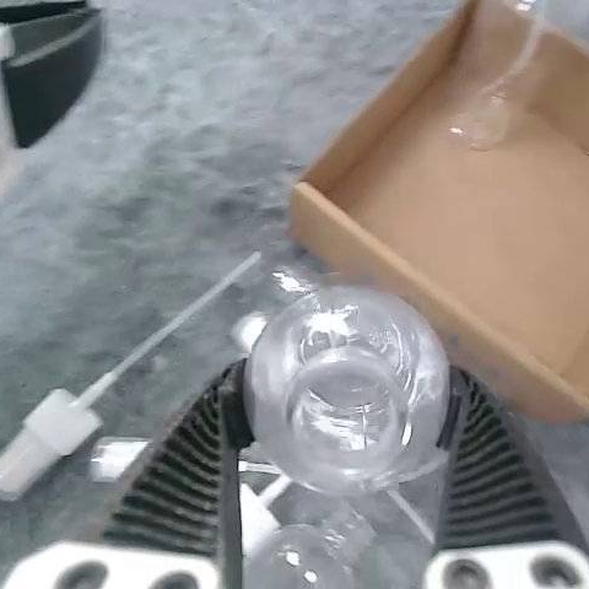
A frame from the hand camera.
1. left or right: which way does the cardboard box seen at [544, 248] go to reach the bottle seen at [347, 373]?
Left.
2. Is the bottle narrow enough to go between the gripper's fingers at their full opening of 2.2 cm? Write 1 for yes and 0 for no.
0
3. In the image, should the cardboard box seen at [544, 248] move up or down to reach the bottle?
Down.
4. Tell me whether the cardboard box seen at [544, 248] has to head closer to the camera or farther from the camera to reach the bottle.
Closer.
